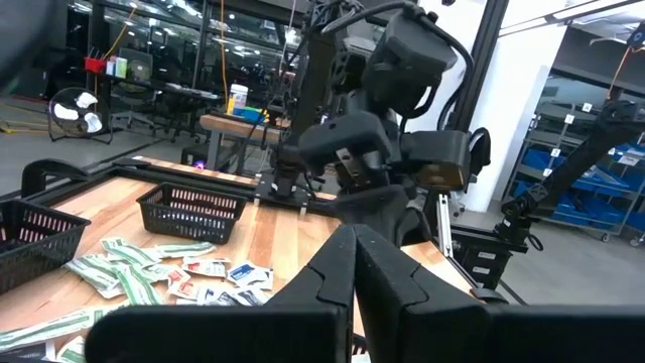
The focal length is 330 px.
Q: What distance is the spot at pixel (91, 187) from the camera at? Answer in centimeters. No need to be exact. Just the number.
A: 61
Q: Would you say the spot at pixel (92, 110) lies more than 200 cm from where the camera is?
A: yes
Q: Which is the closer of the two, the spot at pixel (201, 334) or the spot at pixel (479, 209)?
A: spot at pixel (201, 334)
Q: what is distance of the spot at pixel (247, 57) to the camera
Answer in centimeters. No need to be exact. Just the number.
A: 366
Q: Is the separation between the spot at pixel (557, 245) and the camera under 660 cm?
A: yes
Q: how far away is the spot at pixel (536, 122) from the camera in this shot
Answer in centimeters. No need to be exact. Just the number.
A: 375
